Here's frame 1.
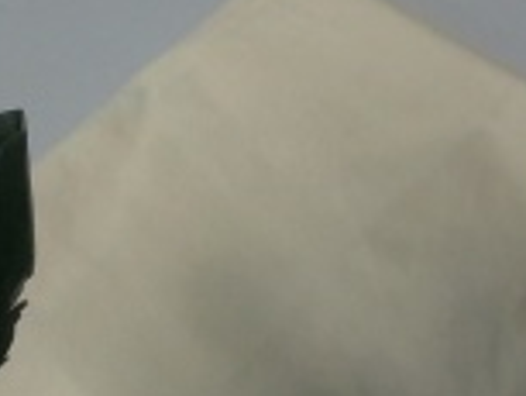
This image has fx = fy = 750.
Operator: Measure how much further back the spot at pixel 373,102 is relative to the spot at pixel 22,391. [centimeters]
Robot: Just about 3.3 centimeters.
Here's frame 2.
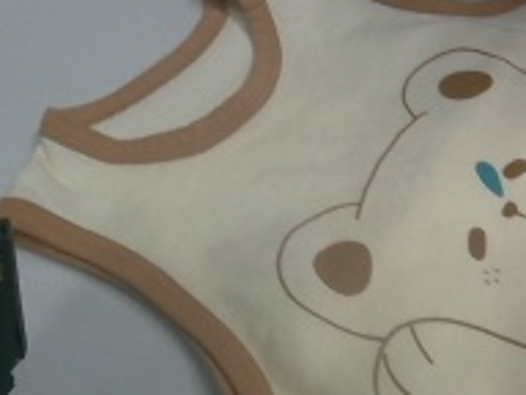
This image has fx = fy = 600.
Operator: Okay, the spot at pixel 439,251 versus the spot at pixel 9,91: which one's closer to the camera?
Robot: Pretty sure it's the spot at pixel 439,251.
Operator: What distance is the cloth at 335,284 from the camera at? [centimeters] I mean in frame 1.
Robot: Its depth is about 19.1 centimeters.
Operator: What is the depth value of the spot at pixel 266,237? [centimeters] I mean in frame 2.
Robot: Roughly 22.2 centimeters.
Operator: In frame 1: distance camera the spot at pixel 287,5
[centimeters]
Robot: The depth is 24.0 centimeters.
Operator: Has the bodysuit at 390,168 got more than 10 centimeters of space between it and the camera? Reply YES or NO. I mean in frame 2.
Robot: YES.
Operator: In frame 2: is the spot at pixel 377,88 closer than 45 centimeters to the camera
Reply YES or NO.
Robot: YES.
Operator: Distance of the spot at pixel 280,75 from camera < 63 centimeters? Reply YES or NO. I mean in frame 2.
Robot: YES.
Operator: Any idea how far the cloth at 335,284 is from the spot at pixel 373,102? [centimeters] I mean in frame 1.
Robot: The distance is about 5.8 centimeters.
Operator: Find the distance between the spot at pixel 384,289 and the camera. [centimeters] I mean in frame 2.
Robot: Estimated at 21.1 centimeters.
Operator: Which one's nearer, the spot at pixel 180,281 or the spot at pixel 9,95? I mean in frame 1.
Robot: The spot at pixel 180,281, it seems.
